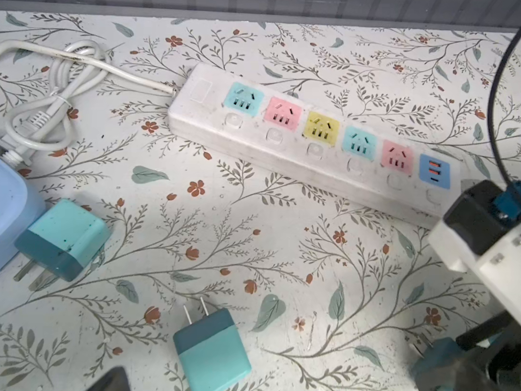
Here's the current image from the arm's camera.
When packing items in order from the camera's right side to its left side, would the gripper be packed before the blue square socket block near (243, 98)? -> Yes.
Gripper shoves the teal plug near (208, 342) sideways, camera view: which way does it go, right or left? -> Left.
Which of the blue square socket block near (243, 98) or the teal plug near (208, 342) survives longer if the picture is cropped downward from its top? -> The teal plug.
